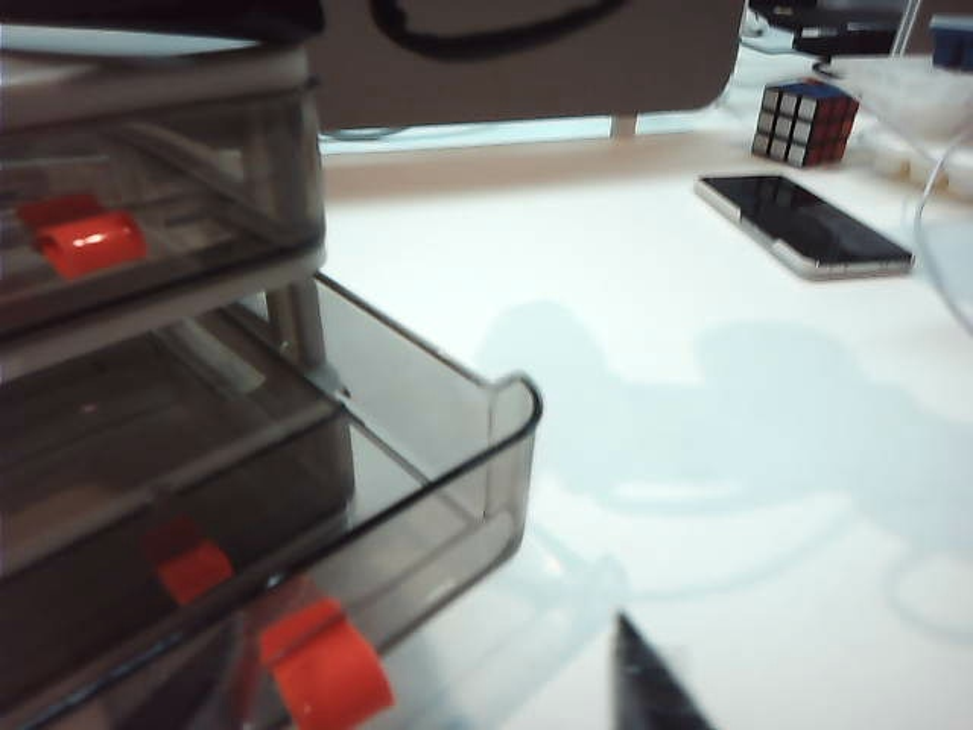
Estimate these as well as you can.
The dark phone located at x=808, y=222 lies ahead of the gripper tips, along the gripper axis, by 385 millimetres.
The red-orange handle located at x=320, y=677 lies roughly 33 millimetres from the fingertips.
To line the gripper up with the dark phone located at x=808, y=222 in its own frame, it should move 210 millimetres to the right and 60 millimetres down.
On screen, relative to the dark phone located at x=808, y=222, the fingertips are lower.
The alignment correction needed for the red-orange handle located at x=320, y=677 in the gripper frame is 21 millimetres to the left and 23 millimetres down.
